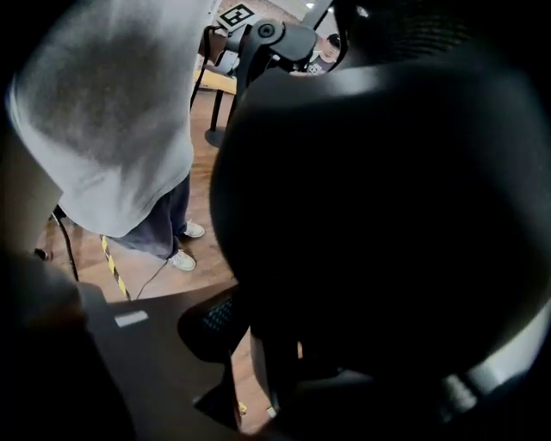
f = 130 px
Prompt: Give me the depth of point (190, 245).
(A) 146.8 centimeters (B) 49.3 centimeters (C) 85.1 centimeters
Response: (C) 85.1 centimeters

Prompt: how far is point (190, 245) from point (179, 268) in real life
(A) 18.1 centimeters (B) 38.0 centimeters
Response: (A) 18.1 centimeters

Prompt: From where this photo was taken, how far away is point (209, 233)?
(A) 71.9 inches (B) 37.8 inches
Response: (B) 37.8 inches

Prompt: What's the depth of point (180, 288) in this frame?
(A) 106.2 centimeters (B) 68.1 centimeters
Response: (B) 68.1 centimeters

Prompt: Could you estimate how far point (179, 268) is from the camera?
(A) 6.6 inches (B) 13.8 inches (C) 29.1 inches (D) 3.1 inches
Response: (C) 29.1 inches

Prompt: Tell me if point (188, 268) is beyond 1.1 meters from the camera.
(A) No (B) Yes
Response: (A) No

